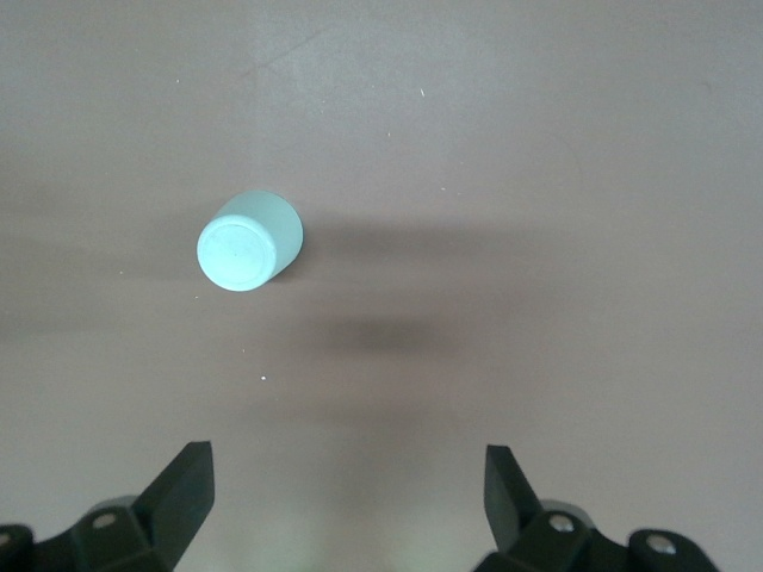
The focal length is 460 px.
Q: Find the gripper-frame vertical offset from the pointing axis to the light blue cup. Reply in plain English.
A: In the wrist view, the vertical jog that puts the tool tip in line with the light blue cup is 2.9 in up.
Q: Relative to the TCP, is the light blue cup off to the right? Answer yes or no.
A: no
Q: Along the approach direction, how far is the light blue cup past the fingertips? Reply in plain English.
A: For the fingertips to be even with the light blue cup, the arm must advance 6.8 in.
